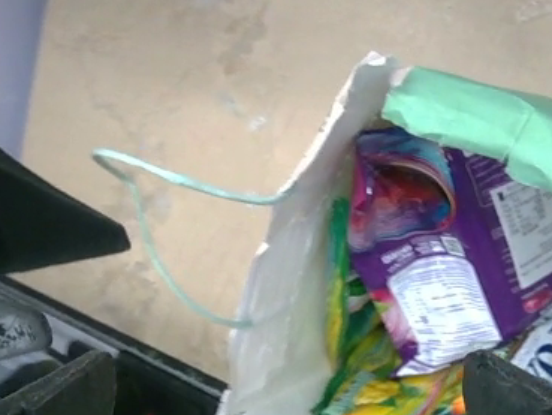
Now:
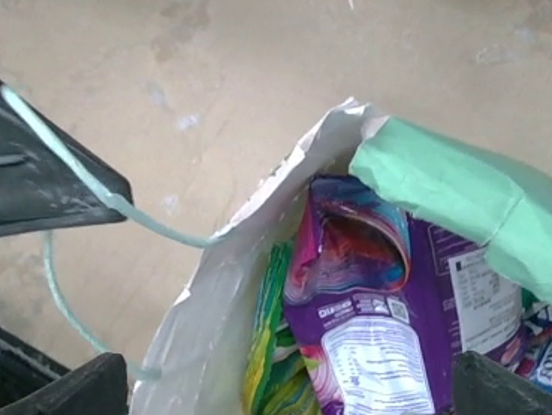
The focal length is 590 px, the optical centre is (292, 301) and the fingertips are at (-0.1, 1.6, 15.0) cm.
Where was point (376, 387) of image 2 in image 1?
[443, 321]
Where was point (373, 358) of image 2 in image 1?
[437, 295]
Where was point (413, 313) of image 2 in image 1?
[466, 246]
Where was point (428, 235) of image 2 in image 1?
[468, 171]
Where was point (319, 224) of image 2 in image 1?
[369, 174]
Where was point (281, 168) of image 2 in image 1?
[327, 124]
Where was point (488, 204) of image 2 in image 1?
[503, 123]
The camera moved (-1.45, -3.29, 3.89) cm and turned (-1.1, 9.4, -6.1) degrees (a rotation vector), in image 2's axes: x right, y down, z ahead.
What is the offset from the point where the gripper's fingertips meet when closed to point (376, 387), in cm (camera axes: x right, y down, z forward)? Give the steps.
Same point in image 1: (443, 321)
Lens distortion: small
With the camera's turn undone = (443, 321) rotated by (1.1, -9.4, 6.1) degrees = (341, 320)
Parallax in y = 320 - 387 = -67 px
Pixels from centre = 320 - 301 = 19 px
Depth = (focal length * move down - pixels from centre * move ahead) / parallax = (590 * (-3.29) - 19 * 3.89) / (-67) = (-1941.1 - 73.91) / (-67) = -2015.01 / (-67) = 30.1 cm
Right of the camera = (x - centre x) * depth / focal length = (376 - 292) * 30.1 / 590 = 4.3 cm
Down from the camera = (y - centre y) * depth / focal length = (387 - 301) * 30.1 / 590 = 4.4 cm
Offset = (right, down, depth) - fingertips = (4.3, 4.4, 30.1) - (-0.1, 1.6, 15.0) = (4.4, 2.8, 15.1) cm
Between the fingers? no
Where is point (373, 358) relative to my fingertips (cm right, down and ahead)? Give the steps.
Same point in image 1: (437, 295)
Lens distortion: small
With the camera's turn undone = (437, 295) rotated by (1.1, -9.4, 6.1) degrees = (338, 294)
Parallax in y = 294 - 358 = -64 px
Pixels from centre = 294 - 301 = -7 px
Depth = (focal length * move down - pixels from centre * move ahead) / parallax = (590 * (-3.29) - (-7) * 3.89) / (-64) = (-1941.1 - (-27.23)) / (-64) = -1913.87 / (-64) = 29.9 cm
Right of the camera = (x - centre x) * depth / focal length = (373 - 292) * 29.9 / 590 = 4.1 cm
Down from the camera = (y - centre y) * depth / focal length = (358 - 301) * 29.9 / 590 = 2.9 cm
Offset = (right, down, depth) - fingertips = (4.1, 2.9, 29.9) - (-0.1, 1.6, 15.0) = (4.2, 1.3, 14.9) cm
Between the fingers? no
